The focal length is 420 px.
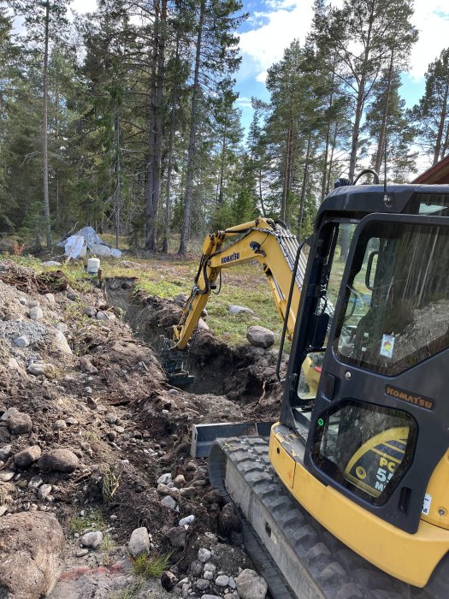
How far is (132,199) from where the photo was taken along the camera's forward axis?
22.1 metres

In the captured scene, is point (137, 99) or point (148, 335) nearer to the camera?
point (148, 335)

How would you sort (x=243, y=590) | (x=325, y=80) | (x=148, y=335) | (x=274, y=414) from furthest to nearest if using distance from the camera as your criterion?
(x=325, y=80)
(x=148, y=335)
(x=274, y=414)
(x=243, y=590)

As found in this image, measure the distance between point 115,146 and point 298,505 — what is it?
19688 mm

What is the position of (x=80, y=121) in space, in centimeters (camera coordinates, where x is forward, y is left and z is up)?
(2559, 882, 1095)

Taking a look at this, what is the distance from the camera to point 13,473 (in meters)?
3.82

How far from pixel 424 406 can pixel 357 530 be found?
2.58 ft

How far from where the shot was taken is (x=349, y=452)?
7.76 ft

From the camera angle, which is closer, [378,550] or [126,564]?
[378,550]

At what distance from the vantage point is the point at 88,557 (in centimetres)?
314

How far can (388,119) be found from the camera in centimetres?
1923

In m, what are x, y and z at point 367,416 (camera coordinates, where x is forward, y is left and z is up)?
(2.23, -0.76, -0.62)

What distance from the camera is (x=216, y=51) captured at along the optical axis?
61.3 ft

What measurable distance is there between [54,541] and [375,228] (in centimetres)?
304

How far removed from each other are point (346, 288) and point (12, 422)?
3.68 meters

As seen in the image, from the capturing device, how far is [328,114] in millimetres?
19422

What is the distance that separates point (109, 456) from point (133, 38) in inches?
768

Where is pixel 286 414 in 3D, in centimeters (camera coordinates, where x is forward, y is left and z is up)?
(318, -48, -88)

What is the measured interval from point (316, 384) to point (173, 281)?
1140cm

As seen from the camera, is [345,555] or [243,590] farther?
[243,590]

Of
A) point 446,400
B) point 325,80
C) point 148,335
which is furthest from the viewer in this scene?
point 325,80

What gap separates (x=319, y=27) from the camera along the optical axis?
17797 millimetres

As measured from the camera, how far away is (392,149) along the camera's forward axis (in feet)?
70.5
